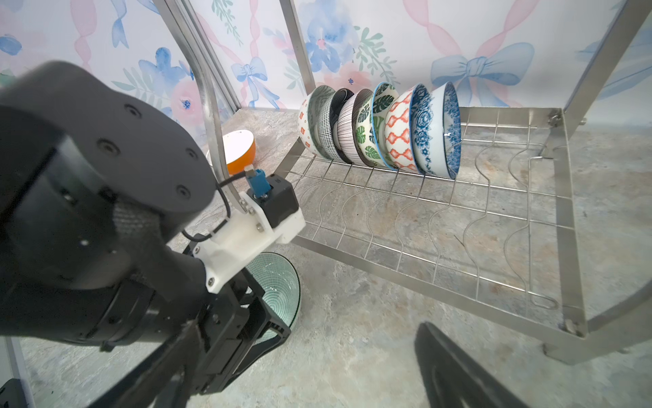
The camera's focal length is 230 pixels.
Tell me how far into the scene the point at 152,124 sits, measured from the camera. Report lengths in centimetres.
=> 9.4
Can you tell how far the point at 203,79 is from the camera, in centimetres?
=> 26.1
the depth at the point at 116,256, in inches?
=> 3.4
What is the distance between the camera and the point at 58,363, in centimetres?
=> 36.4
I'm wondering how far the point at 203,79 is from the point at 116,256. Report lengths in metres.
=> 0.236
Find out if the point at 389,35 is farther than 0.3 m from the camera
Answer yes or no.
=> Yes
